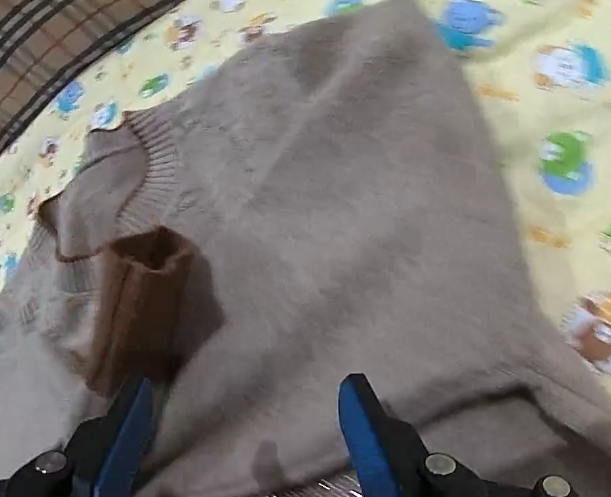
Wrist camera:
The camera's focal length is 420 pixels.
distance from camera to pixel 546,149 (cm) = 15.1
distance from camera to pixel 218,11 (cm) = 27.2
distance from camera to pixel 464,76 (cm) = 15.8
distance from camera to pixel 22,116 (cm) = 33.9
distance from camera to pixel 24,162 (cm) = 34.0
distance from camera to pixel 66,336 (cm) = 27.0
